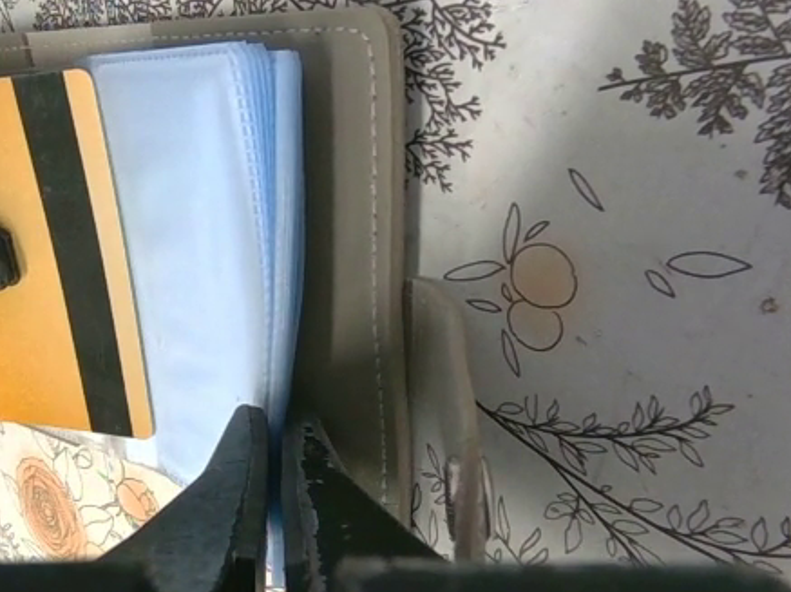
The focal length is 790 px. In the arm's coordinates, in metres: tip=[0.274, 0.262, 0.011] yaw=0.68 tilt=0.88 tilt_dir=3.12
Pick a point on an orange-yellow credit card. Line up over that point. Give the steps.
Orange-yellow credit card: pixel (0, 138)
Spot straight below the gripper: (307, 405)
Error right in the image ~ -0.070 m
Error up in the image ~ 0.049 m
Image right, in the arm's axes = (cos(yaw), sin(yaw)) = (cos(0.68), sin(0.68)) = (0.778, 0.629)
Image up, in the arm's axes = (-sin(yaw), cos(yaw)) = (-0.629, 0.778)
Move = error right * image right + error up * image up = -0.070 * (0.778, 0.629) + 0.049 * (-0.629, 0.778) = (-0.085, -0.006) m
Goal = tip + move = (0.274, 0.262) + (-0.085, -0.006) = (0.189, 0.256) m
Distance to move = sqrt((-0.085)**2 + (-0.006)**2) = 0.085 m
Lined up to begin with (within 0.02 m)? 0.085 >= 0.02, so no
